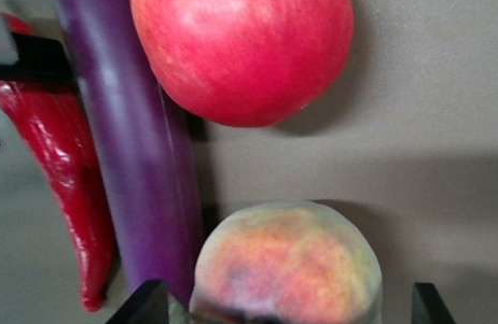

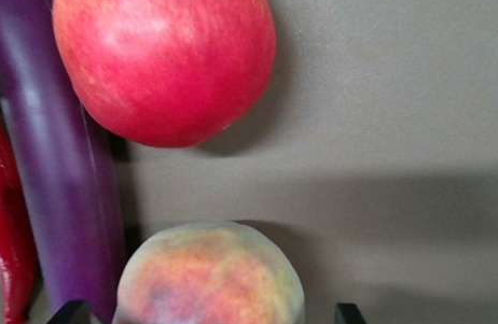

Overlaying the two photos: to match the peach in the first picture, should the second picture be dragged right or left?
right

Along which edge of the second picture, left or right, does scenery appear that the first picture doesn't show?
right

